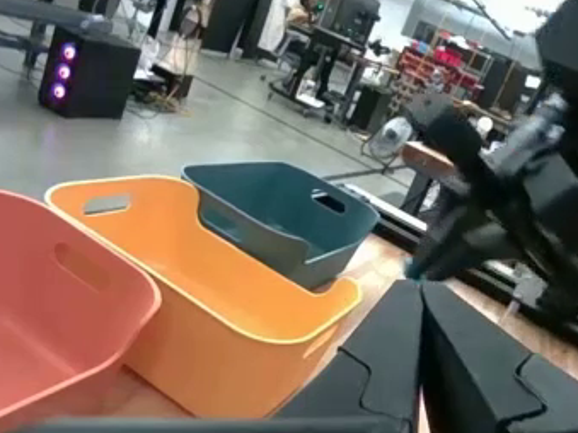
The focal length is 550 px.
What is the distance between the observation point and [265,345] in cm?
30.6

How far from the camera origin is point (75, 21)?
11.333 feet

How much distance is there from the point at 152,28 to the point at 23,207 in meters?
3.965

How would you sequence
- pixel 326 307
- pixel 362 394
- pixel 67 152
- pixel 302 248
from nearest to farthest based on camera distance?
pixel 362 394, pixel 326 307, pixel 302 248, pixel 67 152

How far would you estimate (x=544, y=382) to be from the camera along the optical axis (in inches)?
2.47

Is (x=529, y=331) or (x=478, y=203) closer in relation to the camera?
(x=478, y=203)

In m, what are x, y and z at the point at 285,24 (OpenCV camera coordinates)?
(-0.016, -1.707, 4.972)

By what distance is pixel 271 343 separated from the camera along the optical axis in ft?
1.001

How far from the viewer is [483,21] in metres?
4.533

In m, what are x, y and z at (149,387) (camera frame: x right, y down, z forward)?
(-0.085, 0.106, 0.360)

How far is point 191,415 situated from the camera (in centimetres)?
34.7

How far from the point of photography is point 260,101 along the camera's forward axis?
5334mm

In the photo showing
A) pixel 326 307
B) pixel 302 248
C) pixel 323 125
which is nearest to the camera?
pixel 326 307

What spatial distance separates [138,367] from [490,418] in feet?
1.070

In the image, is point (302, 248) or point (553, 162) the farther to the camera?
point (302, 248)

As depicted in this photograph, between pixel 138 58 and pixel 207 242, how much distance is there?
3448mm

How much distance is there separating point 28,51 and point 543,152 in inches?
157.58

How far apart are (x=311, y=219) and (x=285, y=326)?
0.224 metres

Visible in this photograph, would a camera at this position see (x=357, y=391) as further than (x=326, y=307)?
No

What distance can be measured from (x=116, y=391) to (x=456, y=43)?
4.680 metres

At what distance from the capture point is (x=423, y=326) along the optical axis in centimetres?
8.4

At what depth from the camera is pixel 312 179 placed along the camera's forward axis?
66.0cm

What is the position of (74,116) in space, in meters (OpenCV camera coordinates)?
(-1.263, -0.598, 3.532)
